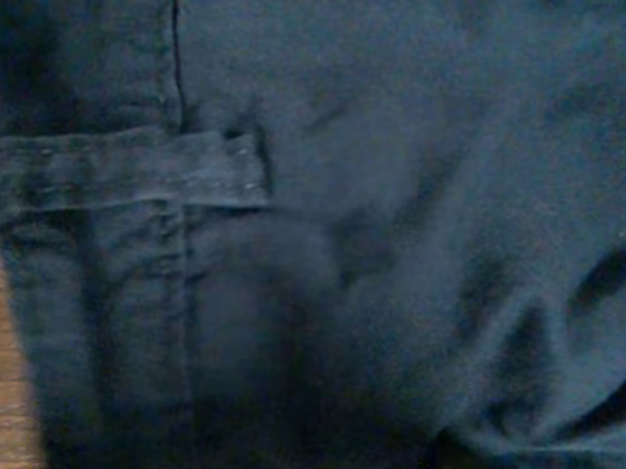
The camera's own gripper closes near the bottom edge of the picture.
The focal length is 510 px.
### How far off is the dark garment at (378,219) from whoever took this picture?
11.7 cm

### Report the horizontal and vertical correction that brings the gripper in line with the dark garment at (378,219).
2.6 cm right; 3.3 cm up

